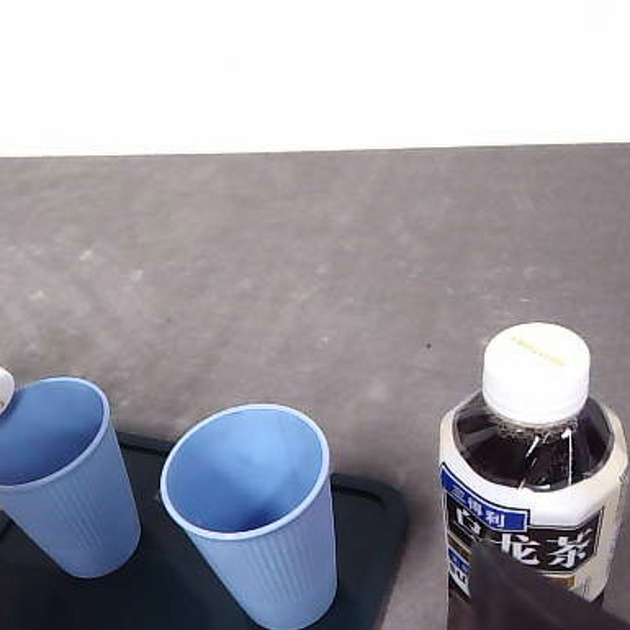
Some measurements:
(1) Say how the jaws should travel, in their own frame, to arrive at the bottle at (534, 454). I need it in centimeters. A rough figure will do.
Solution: right: 9 centimeters, down: 3 centimeters, forward: 11 centimeters
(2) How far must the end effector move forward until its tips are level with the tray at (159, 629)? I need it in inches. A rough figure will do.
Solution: 9 inches
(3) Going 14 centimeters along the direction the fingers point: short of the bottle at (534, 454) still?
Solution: nope
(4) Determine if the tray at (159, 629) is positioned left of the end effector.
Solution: yep
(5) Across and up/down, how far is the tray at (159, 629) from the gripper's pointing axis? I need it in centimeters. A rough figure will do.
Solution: left: 4 centimeters, down: 20 centimeters
